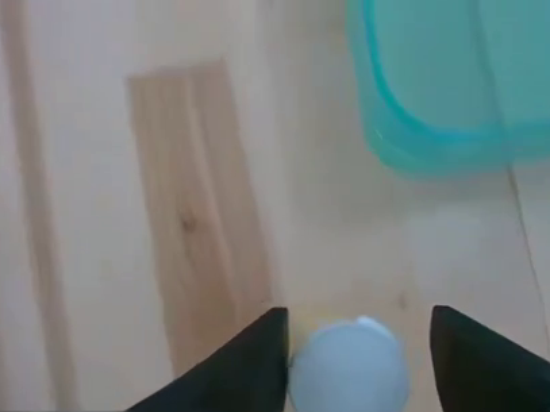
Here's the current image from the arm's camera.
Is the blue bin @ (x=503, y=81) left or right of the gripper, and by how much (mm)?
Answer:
right by 66
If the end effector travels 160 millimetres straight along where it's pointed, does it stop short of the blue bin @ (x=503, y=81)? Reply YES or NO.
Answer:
NO
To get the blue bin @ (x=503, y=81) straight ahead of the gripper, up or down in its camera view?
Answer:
up
